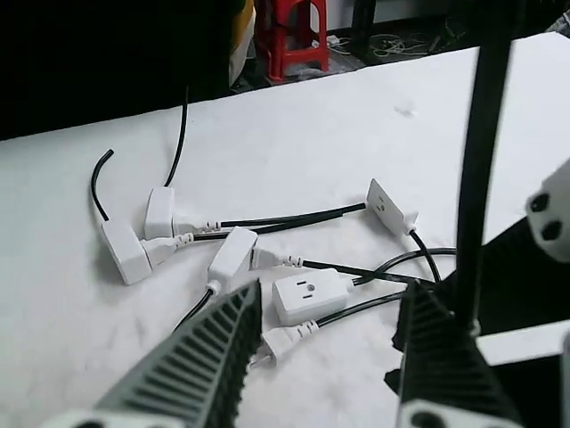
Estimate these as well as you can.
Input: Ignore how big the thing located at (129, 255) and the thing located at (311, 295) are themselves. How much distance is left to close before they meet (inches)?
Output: Around 3.7 in
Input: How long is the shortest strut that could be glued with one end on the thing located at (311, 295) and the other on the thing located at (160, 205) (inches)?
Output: Around 3.7 in
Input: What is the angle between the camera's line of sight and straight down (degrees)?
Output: Around 45°
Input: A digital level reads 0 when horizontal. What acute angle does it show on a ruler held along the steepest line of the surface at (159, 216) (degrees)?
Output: Around 5°
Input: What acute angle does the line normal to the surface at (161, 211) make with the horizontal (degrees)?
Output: Around 84°
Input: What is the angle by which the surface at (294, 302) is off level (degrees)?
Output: Around 3°
